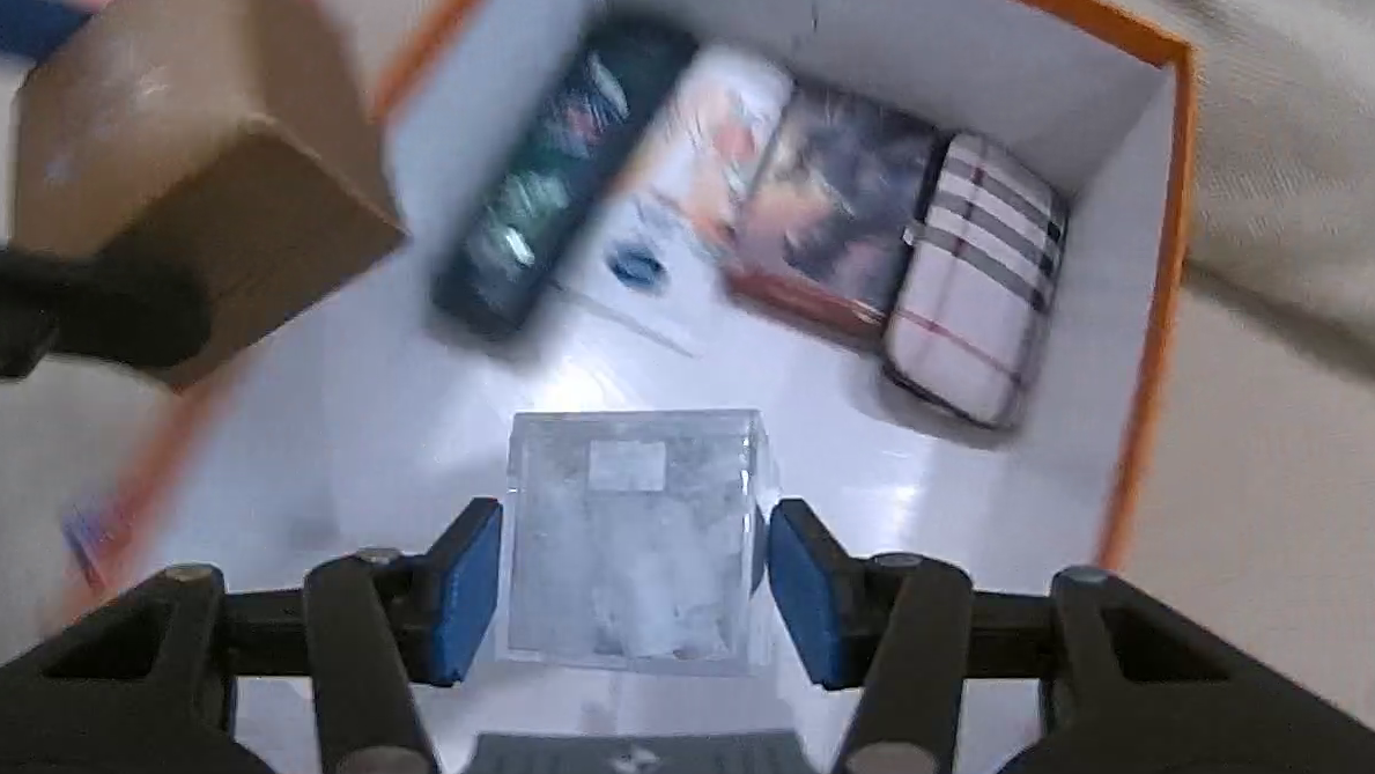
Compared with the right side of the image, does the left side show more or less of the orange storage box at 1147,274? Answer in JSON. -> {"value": "less"}
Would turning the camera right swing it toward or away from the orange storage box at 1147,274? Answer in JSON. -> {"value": "toward"}
